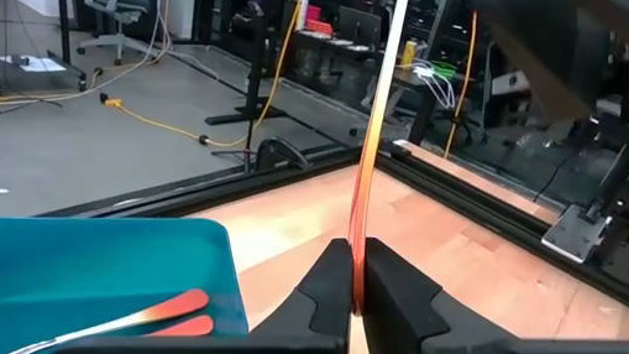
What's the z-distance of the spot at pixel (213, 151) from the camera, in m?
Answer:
2.571 m.
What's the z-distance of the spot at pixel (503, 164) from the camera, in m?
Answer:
3.290 m.
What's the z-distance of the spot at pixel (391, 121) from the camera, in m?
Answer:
3.102 m.
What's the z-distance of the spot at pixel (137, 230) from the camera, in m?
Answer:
0.290 m.
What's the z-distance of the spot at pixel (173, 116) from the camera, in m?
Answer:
2.933 m.
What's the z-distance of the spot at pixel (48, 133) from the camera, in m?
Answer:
2.322 m.
